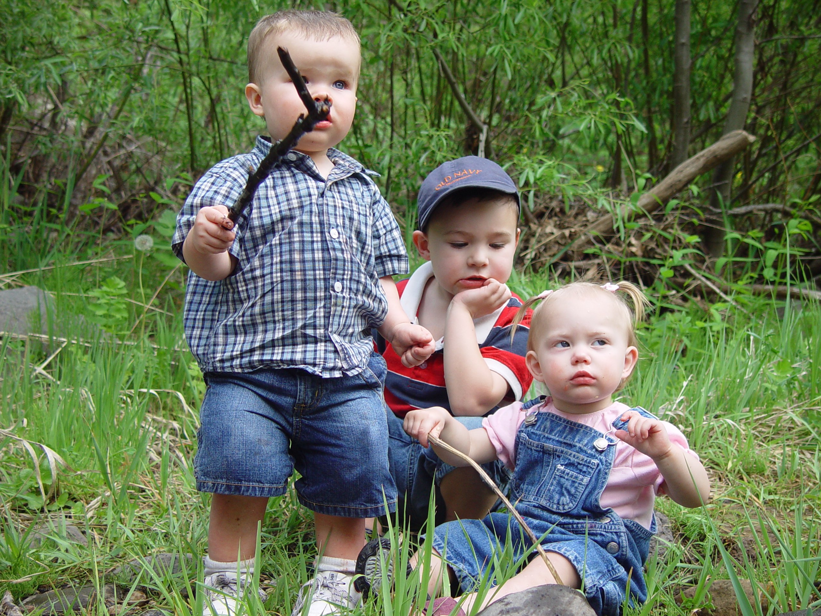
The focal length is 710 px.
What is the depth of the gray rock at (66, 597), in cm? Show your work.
Endpoints: (23, 607), (121, 590)
Physical span: about 22.2 cm
Apparent span = sqrt((121 - 23)^2 + (607 - 590)^2) = 99 px
Depth = focal length * physical span / apparent span = 710 * 22.2 / 99 = 159.2 cm
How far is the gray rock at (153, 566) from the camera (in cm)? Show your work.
Endpoints: (110, 572), (196, 563)
Physical span: about 20.7 cm
Apparent span = sqrt((196 - 110)^2 + (572 - 563)^2) = 86 px
Depth = focal length * physical span / apparent span = 710 * 20.7 / 86 = 170.9 cm
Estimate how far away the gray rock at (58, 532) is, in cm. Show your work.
Endpoints: (30, 538), (86, 537)
Physical span: about 14.5 cm
Apparent span = sqrt((86 - 30)^2 + (538 - 537)^2) = 56 px
Depth = focal length * physical span / apparent span = 710 * 14.5 / 56 = 183.8 cm
